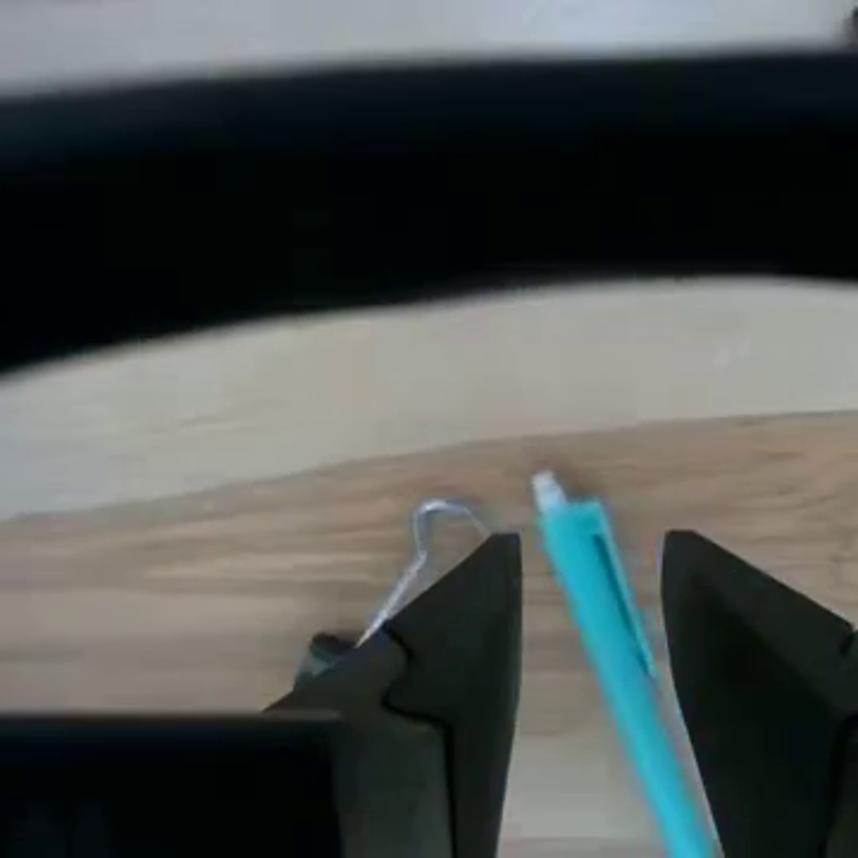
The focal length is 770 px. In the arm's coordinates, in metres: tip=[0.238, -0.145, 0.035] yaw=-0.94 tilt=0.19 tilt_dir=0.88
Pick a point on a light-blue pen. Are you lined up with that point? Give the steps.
Light-blue pen: pixel (573, 520)
Going straight down, the gripper lands at: (590, 490)
Gap right in the image ≈ -0.004 m
Gap up in the image ≈ -0.006 m
Image right, in the arm's axes = (cos(yaw), sin(yaw)) = (cos(-0.94), sin(-0.94)) = (0.590, -0.808)
Image up, in the arm's axes = (-sin(yaw), cos(yaw)) = (0.808, 0.590)
Move = gap right × image right + gap up × image up = -0.004 × (0.590, -0.808) + (-0.006) × (0.808, 0.590) = (-0.007, 0.000) m
Target = tip + move = (0.238, -0.145) + (-0.007, 0.000) = (0.231, -0.145) m
Length of the move = √((-0.007)² + 0.000²) = 0.007 m
Lined up (within 0.02 m)? 0.007 < 0.02, so yes
